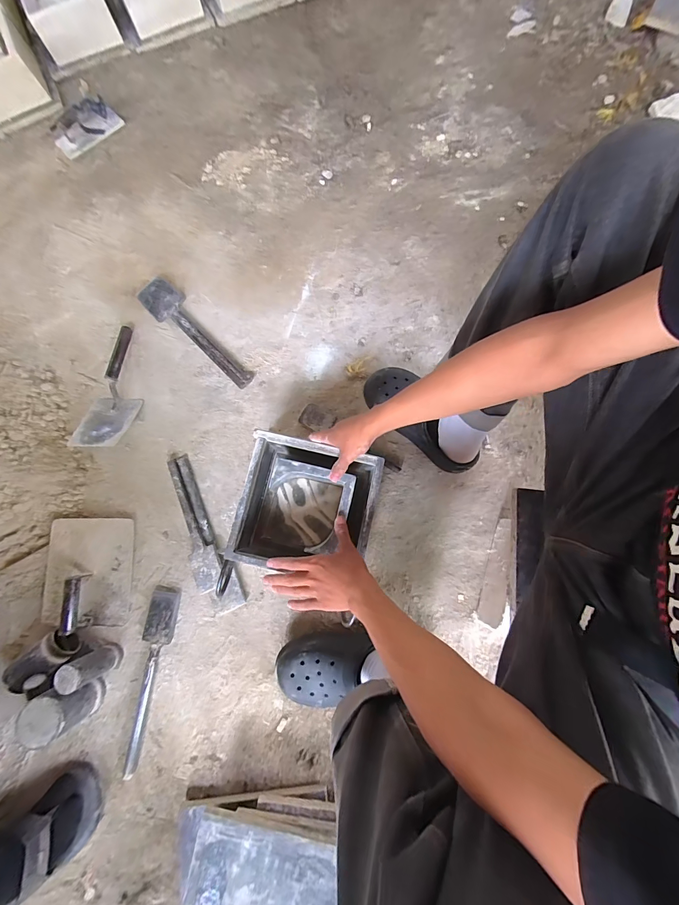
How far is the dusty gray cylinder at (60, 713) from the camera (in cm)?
61.1
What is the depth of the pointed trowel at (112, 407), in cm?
75.0
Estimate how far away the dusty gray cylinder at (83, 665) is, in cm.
62.5
